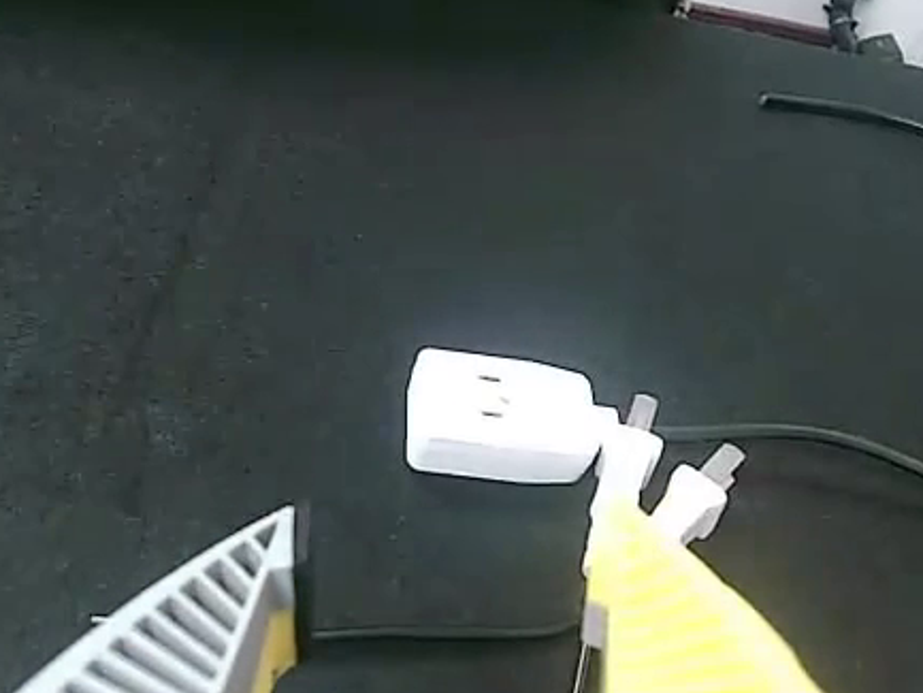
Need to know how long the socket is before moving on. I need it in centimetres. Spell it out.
Five centimetres.
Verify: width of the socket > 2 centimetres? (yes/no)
Yes.
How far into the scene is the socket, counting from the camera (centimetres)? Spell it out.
Twenty-five centimetres.
